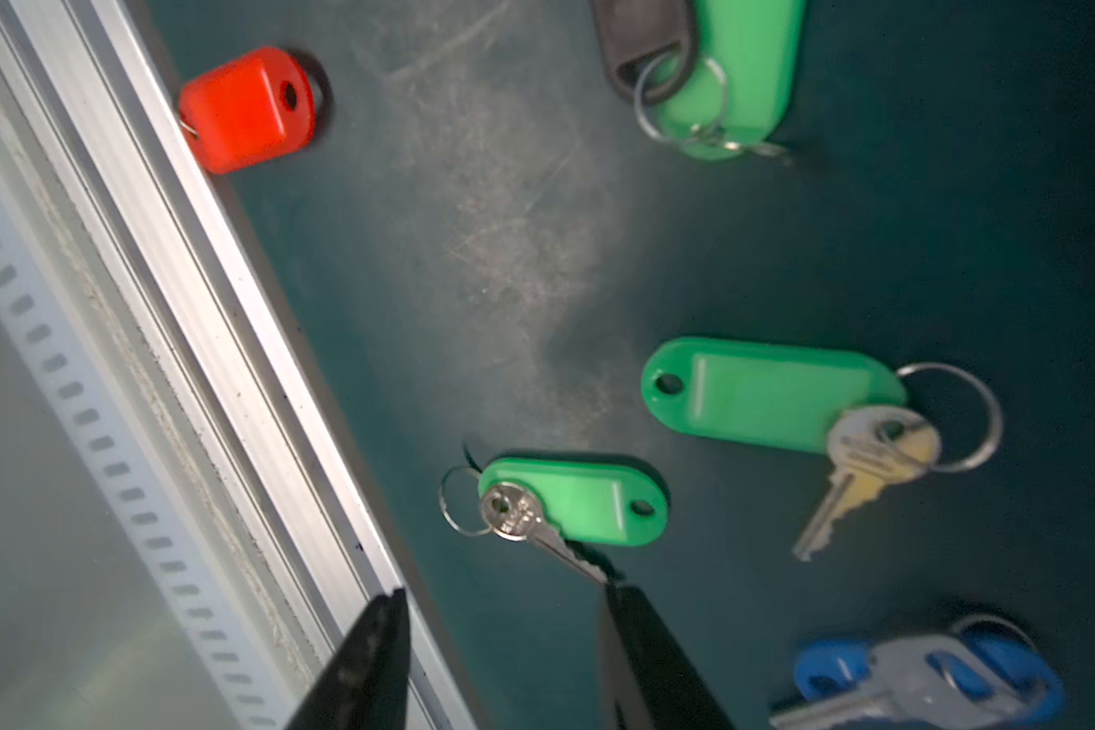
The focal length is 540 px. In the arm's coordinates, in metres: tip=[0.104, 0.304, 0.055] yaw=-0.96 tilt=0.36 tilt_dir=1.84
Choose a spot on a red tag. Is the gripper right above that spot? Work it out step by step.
Red tag: at (249, 106)
Going straight down, the gripper lands at: (572, 489)
Gap right in the image ≈ -0.082 m
Gap up in the image ≈ 0.085 m
Image right, in the arm's axes = (cos(yaw), sin(yaw)) = (cos(-0.96), sin(-0.96)) = (0.574, -0.819)
Image up, in the arm's axes = (-sin(yaw), cos(yaw)) = (0.819, 0.574)
Move = gap right × image right + gap up × image up = -0.082 × (0.574, -0.819) + 0.085 × (0.819, 0.574) = (0.023, 0.116) m
New position = tip + move = (0.104, 0.304) + (0.023, 0.116) = (0.127, 0.420) m
Length of the move = √(0.023² + 0.116²) = 0.118 m
Lined up (within 0.02 m)? 0.118 ≥ 0.02, so no
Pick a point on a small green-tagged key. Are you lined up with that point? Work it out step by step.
Small green-tagged key: at (750, 393)
Going straight down, the gripper lands at: (572, 489)
Gap right in the image ≈ 0.036 m
Gap up in the image ≈ 0.032 m
Image right, in the arm's axes = (cos(yaw), sin(yaw)) = (cos(-0.96), sin(-0.96)) = (0.574, -0.819)
Image up, in the arm's axes = (-sin(yaw), cos(yaw)) = (0.819, 0.574)
Move = gap right × image right + gap up × image up = 0.036 × (0.574, -0.819) + 0.032 × (0.819, 0.574) = (0.047, -0.011) m
New position = tip + move = (0.104, 0.304) + (0.047, -0.011) = (0.151, 0.293) m
Length of the move = √(0.047² + (-0.011)²) = 0.048 m
Lined up (within 0.02 m)? 0.048 ≥ 0.02, so no
